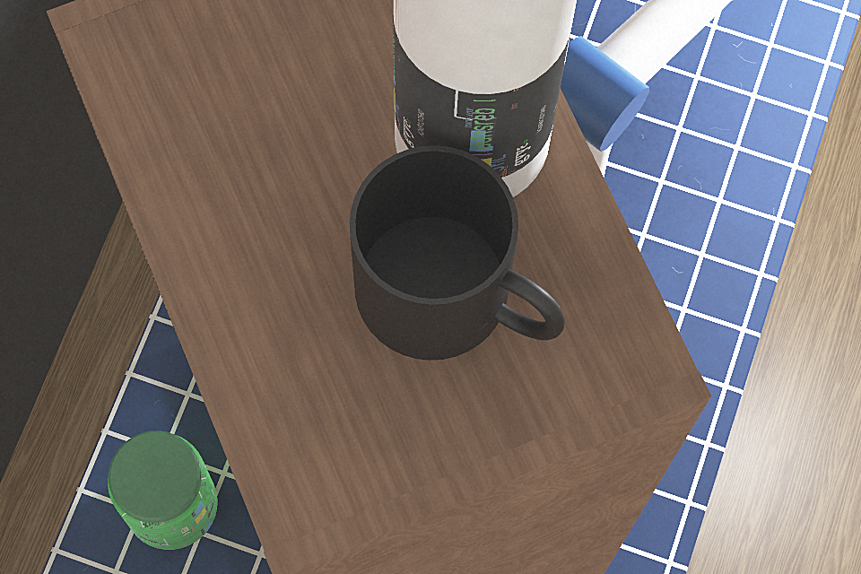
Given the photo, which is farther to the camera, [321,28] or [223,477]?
[223,477]

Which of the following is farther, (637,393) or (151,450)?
(151,450)

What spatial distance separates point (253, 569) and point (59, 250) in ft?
3.136

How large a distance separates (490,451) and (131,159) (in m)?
0.261

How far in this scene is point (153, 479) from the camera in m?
1.558

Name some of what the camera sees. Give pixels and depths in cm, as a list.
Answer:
- jar [162, 490]: 155.5 cm

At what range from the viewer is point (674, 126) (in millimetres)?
1798

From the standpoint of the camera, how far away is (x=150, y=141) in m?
1.060

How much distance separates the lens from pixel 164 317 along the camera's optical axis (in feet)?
5.682

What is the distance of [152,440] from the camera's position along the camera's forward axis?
61.75 inches

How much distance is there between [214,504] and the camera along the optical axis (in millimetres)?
1652

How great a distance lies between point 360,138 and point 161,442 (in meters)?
0.580

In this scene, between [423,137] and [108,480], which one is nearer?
[423,137]

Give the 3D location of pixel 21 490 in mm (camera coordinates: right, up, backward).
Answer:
(-565, -280, -2590)

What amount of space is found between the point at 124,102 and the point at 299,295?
153 mm

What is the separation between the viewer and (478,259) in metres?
1.036

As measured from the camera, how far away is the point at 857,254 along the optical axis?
8.900 ft

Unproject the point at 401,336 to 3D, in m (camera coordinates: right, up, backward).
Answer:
(-0.015, -0.026, -0.991)
